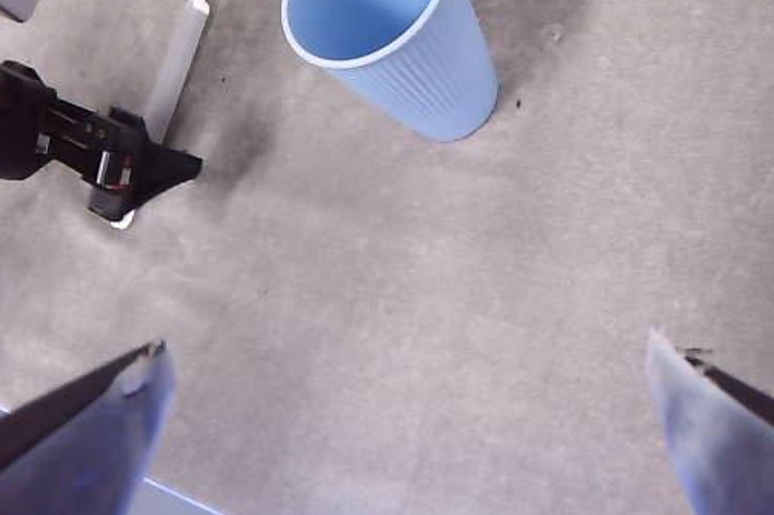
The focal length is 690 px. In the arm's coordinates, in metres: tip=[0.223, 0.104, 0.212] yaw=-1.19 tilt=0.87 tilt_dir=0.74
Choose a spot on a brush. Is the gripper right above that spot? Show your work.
Brush: pixel (177, 59)
Going straight down, the gripper lands at: (590, 465)
Offset right in the picture ≈ -0.257 m
Offset up in the picture ≈ 0.278 m
Picture right, in the arm's axes = (cos(yaw), sin(yaw)) = (cos(-1.19), sin(-1.19)) = (0.372, -0.928)
Picture up, in the arm's axes = (-sin(yaw), cos(yaw)) = (0.928, 0.372)
Move = offset right × picture right + offset up × picture up = -0.257 × (0.372, -0.928) + 0.278 × (0.928, 0.372) = (0.162, 0.342) m
Goal = tip + move = (0.223, 0.104) + (0.162, 0.342) = (0.385, 0.446) m
Distance to move = √(0.162² + 0.342²) = 0.378 m
Lined up (within 0.02 m)? 0.378 ≥ 0.02, so no
